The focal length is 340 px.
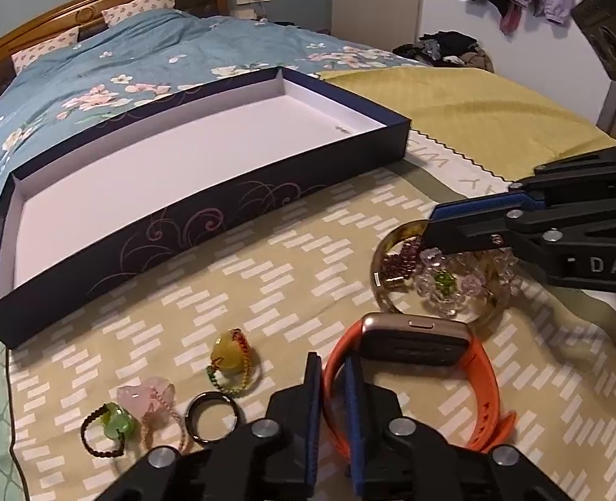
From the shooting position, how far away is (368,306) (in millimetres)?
149

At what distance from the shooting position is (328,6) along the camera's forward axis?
2185mm

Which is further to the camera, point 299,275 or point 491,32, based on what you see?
point 491,32

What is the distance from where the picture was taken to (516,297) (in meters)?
0.149

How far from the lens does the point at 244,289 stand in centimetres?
15.8

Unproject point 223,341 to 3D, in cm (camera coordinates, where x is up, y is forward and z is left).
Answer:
(-3.5, 12.7, 3.4)

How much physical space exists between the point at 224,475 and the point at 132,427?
7.3 centimetres

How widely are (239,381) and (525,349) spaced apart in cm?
12.8

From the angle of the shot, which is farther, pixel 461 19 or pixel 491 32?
pixel 461 19

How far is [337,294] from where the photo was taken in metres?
0.154

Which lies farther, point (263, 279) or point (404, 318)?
point (263, 279)

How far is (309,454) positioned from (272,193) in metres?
0.146

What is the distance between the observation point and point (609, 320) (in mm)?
129

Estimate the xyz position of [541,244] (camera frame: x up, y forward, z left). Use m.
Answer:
(0.004, 0.097, -0.080)

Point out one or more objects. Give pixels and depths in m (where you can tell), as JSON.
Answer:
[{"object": "green bead ring", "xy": [111, 427]}, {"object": "yellow stone ring", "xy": [231, 361]}, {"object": "patterned cloth", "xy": [229, 284], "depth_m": 0.160}, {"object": "bangle", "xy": [381, 275]}, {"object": "dark ring", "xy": [212, 416]}, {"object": "dark box", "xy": [194, 229], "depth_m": 0.171}]

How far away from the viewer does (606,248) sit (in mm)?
72

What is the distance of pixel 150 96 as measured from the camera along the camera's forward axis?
1.843 feet

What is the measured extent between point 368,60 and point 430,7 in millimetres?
1280
